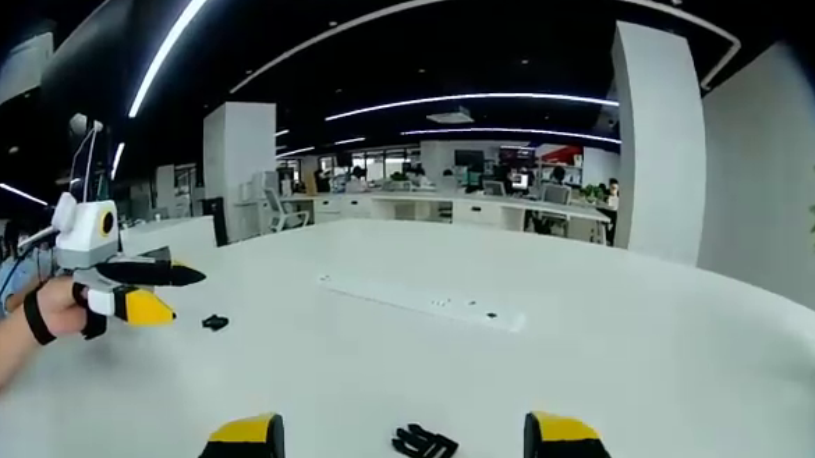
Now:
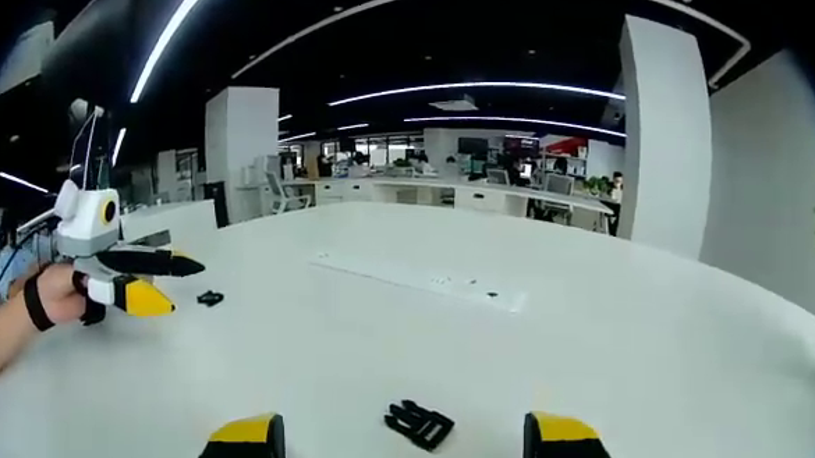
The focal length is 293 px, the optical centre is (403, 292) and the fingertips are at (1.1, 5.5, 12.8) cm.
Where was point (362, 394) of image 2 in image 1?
[368, 418]
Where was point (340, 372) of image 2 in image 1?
[345, 395]
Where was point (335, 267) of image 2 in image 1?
[336, 290]
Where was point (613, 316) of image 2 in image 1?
[611, 332]
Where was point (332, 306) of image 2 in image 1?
[334, 330]
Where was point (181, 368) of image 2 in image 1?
[187, 389]
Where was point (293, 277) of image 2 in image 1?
[294, 300]
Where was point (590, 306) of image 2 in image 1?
[587, 323]
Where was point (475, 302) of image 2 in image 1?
[475, 323]
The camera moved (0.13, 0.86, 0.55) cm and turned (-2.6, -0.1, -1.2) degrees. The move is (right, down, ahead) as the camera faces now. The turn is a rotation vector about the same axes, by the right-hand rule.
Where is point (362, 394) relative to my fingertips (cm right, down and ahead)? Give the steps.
In image 1: (368, 418)
Lens distortion: small
Without the rotation = (368, 418) rotated by (2.6, 0.1, 1.2) degrees = (367, 402)
Disparity in y = 402 − 394 = 8 px, too small to triangulate
Depth by eye ≈ 15.8 cm
Right of the camera ≈ -2.3 cm
Down from the camera ≈ 5.8 cm
From the fingertips = (right, down, depth) − fingertips = (-2.3, 5.8, 15.8) − (1.1, 5.5, 12.8) = (-3.4, 0.3, 3.0) cm
Is that point where the fingertips would close? no
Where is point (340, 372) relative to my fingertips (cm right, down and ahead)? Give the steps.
In image 1: (345, 395)
Lens distortion: small
Without the rotation = (345, 395) rotated by (2.6, 0.1, 1.2) degrees = (344, 379)
Disparity in y = 379 − 372 = 7 px, too small to triangulate
Depth by eye ≈ 17.5 cm
Right of the camera ≈ -3.9 cm
Down from the camera ≈ 5.0 cm
From the fingertips = (right, down, depth) − fingertips = (-3.9, 5.0, 17.5) − (1.1, 5.5, 12.8) = (-5.0, -0.5, 4.7) cm
Is that point where the fingertips would close? no
